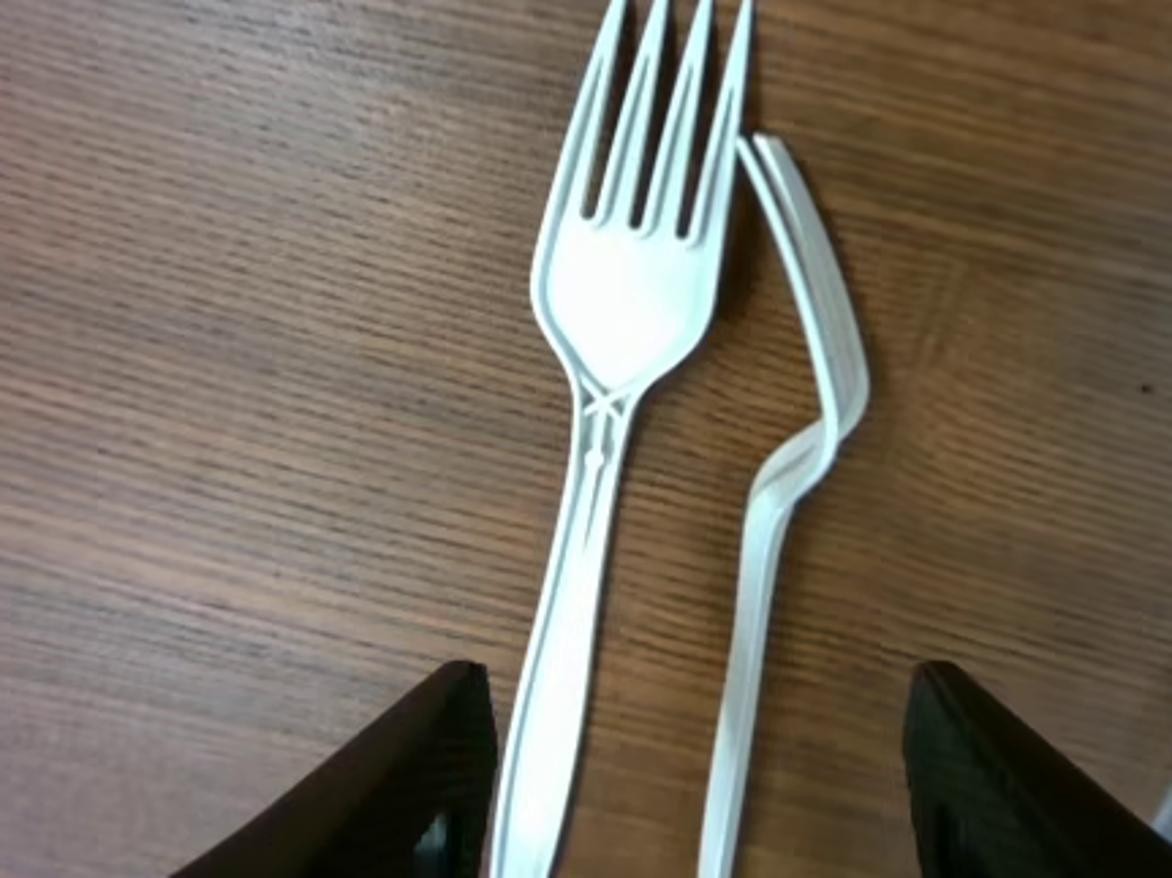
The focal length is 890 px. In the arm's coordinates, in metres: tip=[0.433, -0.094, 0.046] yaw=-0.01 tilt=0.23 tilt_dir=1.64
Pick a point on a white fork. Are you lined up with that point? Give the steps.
White fork: pixel (626, 270)
Going straight down, the gripper lands at: (709, 512)
Offset right in the picture ~ -0.012 m
Offset up in the picture ~ 0.042 m
Picture right, in the arm's axes = (cos(yaw), sin(yaw)) = (cos(-0.01), sin(-0.01)) = (1.000, -0.010)
Picture up, in the arm's axes = (-sin(yaw), cos(yaw)) = (0.010, 1.000)
Move = offset right * picture right + offset up * picture up = -0.012 * (1.000, -0.010) + 0.042 * (0.010, 1.000) = (-0.012, 0.042) m
New position = tip + move = (0.433, -0.094) + (-0.012, 0.042) = (0.421, -0.052) m
Length of the move = sqrt((-0.012)**2 + 0.042**2) = 0.044 m
Lined up (within 0.02 m)? 0.044 >= 0.02, so no
